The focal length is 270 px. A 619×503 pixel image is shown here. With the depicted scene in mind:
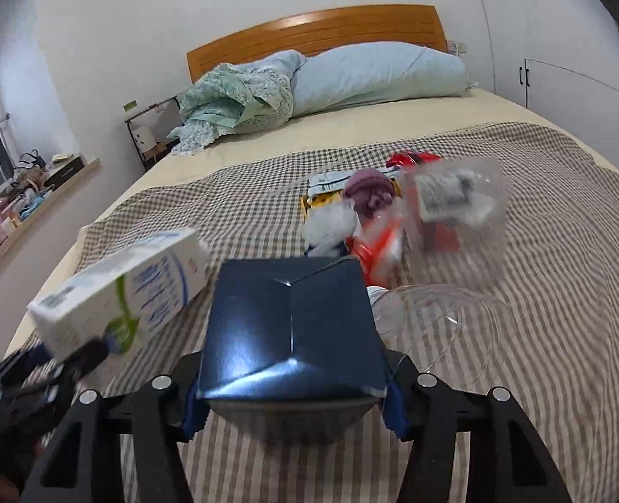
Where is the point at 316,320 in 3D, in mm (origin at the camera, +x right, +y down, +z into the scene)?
(3, 25, 95)

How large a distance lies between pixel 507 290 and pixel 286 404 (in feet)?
0.886

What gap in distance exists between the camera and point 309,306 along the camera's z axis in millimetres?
100

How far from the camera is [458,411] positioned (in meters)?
0.064

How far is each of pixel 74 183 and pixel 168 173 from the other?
0.870 meters

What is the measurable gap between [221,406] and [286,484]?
129 millimetres

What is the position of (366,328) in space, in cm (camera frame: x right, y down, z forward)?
(2.1, 2.7, 9.2)

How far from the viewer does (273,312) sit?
0.097 m

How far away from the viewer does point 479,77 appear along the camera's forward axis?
1.363 metres

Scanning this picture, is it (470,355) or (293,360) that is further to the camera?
(470,355)

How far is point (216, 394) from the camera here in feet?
0.237

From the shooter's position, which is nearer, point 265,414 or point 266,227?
point 265,414

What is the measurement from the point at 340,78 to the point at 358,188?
2.860 ft

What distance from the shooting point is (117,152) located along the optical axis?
139.9 centimetres

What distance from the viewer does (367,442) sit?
0.155 metres

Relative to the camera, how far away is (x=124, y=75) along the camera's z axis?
1354 millimetres

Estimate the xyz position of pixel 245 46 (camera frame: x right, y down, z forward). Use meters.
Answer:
(-0.388, -1.338, 1.326)

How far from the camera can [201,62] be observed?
4.513ft

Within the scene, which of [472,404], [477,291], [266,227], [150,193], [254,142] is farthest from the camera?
[254,142]

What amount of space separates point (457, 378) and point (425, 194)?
159 mm

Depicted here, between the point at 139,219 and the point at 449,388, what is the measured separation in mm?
654

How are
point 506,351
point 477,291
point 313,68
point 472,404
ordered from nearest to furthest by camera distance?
point 472,404, point 506,351, point 477,291, point 313,68

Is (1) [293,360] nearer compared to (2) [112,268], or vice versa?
(1) [293,360]
